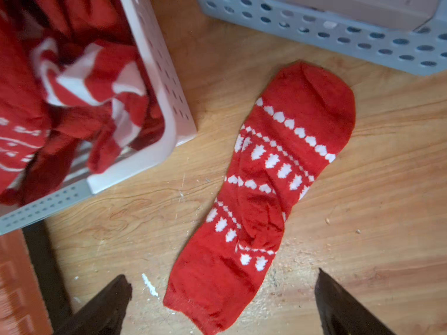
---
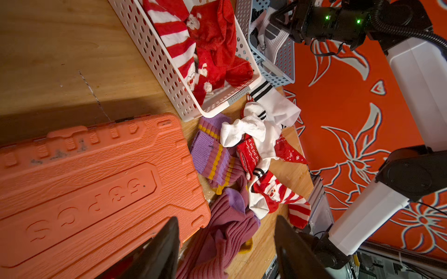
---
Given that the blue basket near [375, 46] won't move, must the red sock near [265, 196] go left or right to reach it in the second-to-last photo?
right
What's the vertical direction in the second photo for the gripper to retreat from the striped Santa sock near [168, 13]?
down
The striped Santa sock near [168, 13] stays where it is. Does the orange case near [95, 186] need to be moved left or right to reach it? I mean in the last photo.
right
